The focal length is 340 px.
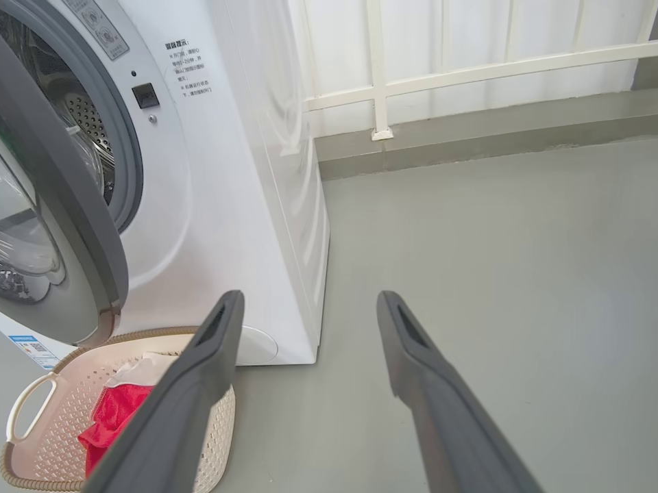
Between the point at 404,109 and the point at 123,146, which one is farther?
the point at 404,109

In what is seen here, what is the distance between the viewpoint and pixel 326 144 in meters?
1.373

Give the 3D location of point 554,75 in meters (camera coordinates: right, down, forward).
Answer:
(0.815, -0.618, 1.328)

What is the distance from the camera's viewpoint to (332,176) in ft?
4.212

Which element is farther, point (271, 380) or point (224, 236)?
point (271, 380)

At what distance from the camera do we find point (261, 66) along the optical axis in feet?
1.440

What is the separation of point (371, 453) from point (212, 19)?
56.9 centimetres

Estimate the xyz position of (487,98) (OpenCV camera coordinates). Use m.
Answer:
(0.600, -0.563, 1.388)

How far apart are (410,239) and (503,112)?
0.783 meters

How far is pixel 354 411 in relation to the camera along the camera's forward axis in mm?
544

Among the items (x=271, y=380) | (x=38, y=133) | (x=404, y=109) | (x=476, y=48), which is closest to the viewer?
(x=38, y=133)

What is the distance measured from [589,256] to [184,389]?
0.909 m

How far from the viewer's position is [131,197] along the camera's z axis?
1.407 feet

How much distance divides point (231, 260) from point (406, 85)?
1.066 meters

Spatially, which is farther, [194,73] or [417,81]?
[417,81]

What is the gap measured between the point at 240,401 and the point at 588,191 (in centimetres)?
102.6

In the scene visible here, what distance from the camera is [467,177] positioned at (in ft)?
3.732

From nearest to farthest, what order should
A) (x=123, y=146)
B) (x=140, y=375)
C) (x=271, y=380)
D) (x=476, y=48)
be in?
(x=123, y=146) → (x=140, y=375) → (x=271, y=380) → (x=476, y=48)

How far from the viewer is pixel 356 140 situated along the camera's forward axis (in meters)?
1.364

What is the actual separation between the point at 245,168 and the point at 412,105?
1.202 metres

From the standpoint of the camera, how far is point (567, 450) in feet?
1.511

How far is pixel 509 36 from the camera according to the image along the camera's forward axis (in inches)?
46.99

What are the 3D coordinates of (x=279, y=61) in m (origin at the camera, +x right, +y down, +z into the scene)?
(-0.078, -0.283, 0.535)
